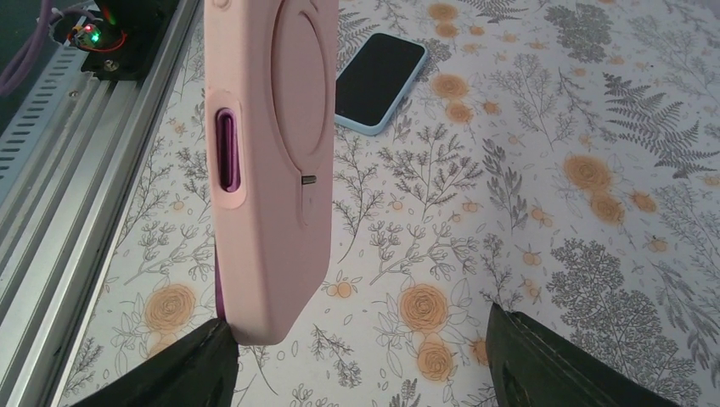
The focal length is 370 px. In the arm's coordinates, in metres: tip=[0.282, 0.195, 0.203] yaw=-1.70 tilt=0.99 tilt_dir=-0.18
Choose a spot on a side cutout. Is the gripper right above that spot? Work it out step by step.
Side cutout: pixel (227, 149)
Where the gripper would land: (351, 394)
Gap right in the image ≈ -0.036 m
Gap up in the image ≈ 0.035 m
Image right, in the arm's axes = (cos(yaw), sin(yaw)) = (cos(-1.70), sin(-1.70)) = (-0.129, -0.992)
Image up, in the arm's axes = (-sin(yaw), cos(yaw)) = (0.992, -0.129)
Move = gap right × image right + gap up × image up = -0.036 × (-0.129, -0.992) + 0.035 × (0.992, -0.129) = (0.039, 0.031) m
Goal = tip + move = (0.282, 0.195) + (0.039, 0.031) = (0.321, 0.226) m
Length of the move = √(0.039² + 0.031²) = 0.050 m
Lined up (within 0.02 m)? 0.050 ≥ 0.02, so no
